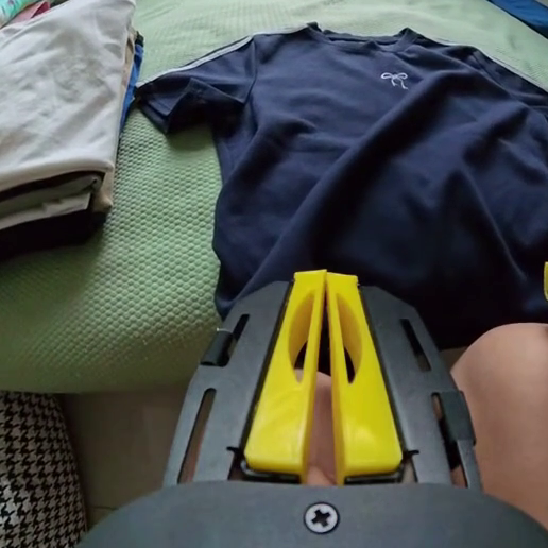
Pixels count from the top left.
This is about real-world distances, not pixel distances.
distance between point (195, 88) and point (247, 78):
3.8in
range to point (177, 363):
10.3in
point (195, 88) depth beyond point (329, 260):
2.5in
